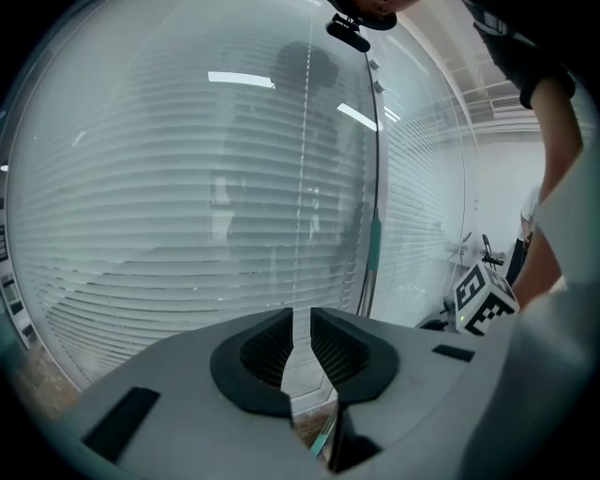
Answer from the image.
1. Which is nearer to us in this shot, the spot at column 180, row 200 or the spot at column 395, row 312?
spot at column 180, row 200
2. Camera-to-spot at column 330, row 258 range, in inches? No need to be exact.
10
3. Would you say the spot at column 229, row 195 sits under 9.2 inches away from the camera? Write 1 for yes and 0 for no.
1
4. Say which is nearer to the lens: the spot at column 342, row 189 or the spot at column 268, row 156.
spot at column 268, row 156
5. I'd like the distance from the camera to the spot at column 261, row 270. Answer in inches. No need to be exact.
8
